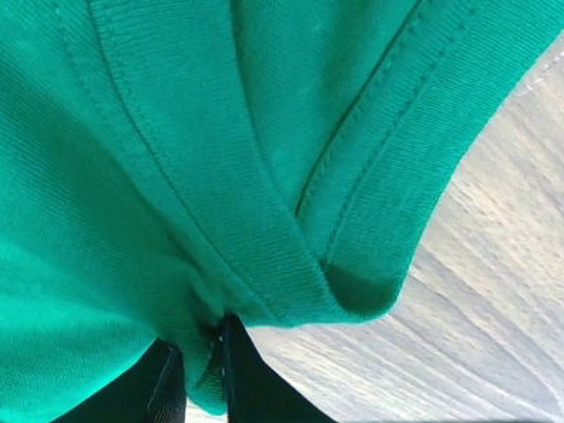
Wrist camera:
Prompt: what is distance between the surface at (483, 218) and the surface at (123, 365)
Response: 9.6 cm.

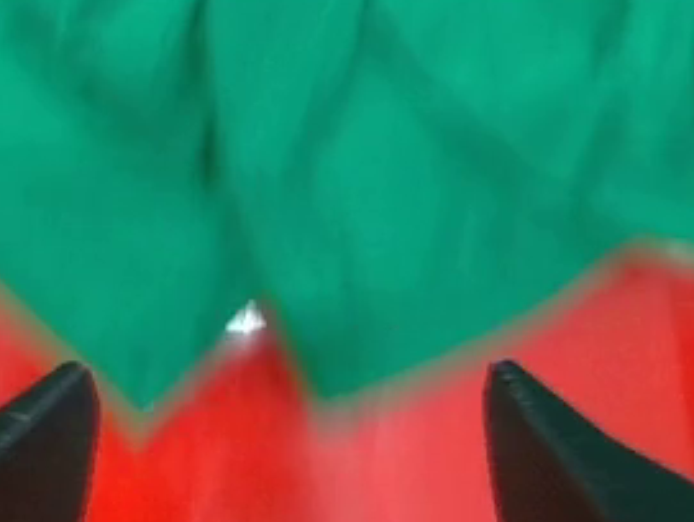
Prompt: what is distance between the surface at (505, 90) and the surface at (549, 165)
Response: 2.0 cm.

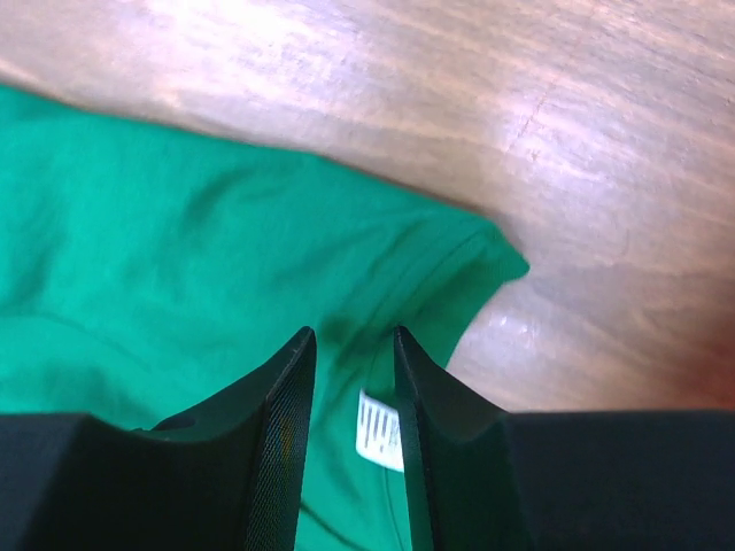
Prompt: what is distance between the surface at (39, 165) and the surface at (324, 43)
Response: 11.2 cm.

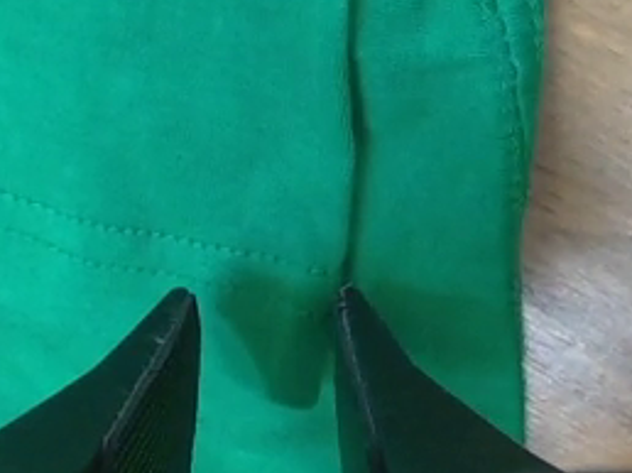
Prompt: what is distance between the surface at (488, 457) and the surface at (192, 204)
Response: 8.4 cm.

